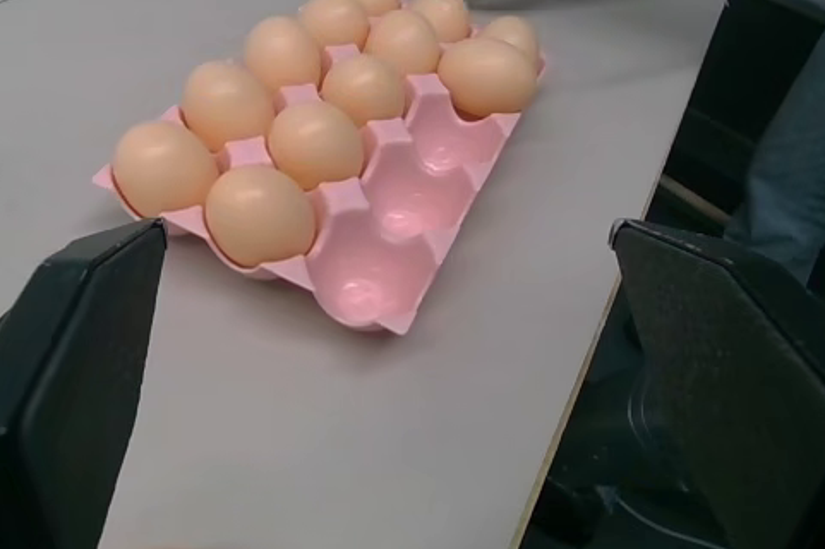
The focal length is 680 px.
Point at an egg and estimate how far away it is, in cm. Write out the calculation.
Location: (259, 215)
Edges: (208, 226), (308, 201)
Size in pixels = sqrt((308 - 208)**2 + (226 - 201)**2) = 103 px
Physical size ~ 3.8 cm
Distance from the camera = focal length * physical size / size in pixels = 680 * 3.8 / 103 = 25.1 cm
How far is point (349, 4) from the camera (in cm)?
35.5
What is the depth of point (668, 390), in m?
0.088
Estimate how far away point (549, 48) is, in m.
0.428
